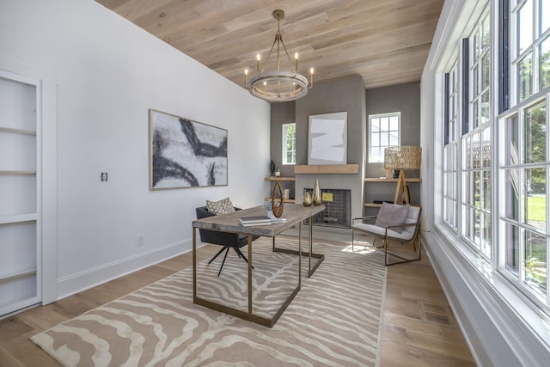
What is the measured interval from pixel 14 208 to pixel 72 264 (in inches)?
26.2

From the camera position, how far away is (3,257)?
1.88 metres

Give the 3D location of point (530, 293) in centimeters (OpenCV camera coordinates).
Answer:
(111, 48, 105)

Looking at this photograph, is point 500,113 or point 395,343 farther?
point 395,343

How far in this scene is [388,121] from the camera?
4688 mm

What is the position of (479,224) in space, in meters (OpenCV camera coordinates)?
(1.52, 0.31, 1.80)

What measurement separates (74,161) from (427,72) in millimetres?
4250

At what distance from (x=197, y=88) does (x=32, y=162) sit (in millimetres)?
2209

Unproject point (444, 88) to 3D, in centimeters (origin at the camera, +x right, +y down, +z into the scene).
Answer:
(198, -110, 282)

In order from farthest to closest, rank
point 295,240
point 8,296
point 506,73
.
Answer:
point 295,240 > point 8,296 > point 506,73

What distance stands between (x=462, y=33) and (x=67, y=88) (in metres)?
3.51

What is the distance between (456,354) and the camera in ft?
4.89

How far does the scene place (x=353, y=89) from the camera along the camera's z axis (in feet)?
13.9

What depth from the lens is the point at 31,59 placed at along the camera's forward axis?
6.48 feet

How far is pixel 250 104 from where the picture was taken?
16.1ft

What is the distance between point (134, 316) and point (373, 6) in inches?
139

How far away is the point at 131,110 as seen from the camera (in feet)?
9.00

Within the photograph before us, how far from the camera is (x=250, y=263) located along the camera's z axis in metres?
1.79

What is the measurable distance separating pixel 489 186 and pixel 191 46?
352cm

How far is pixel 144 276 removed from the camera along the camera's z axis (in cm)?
266

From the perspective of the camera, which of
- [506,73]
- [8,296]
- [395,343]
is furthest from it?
[8,296]

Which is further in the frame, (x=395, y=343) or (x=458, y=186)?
(x=458, y=186)
